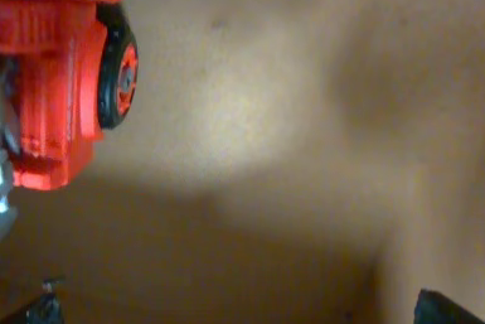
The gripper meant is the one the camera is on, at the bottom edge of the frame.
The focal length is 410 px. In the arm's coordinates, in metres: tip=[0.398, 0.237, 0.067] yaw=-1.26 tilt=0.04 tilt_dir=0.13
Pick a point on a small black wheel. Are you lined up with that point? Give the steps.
Small black wheel: pixel (121, 56)
Where the gripper would land: (227, 183)
Offset right in the picture: about -0.032 m
Offset up in the picture: about 0.052 m
Picture right, in the arm's axes = (cos(yaw), sin(yaw)) = (cos(-1.26), sin(-1.26)) = (0.306, -0.952)
Picture up, in the arm's axes = (-sin(yaw), cos(yaw)) = (0.952, 0.306)
Move = offset right * picture right + offset up * picture up = -0.032 * (0.306, -0.952) + 0.052 * (0.952, 0.306) = (0.040, 0.046) m
Target = tip + move = (0.398, 0.237) + (0.040, 0.046) = (0.438, 0.283) m
Length of the move = sqrt(0.040^2 + 0.046^2) = 0.061 m
Lined up (within 0.02 m)? 0.061 >= 0.02, so no
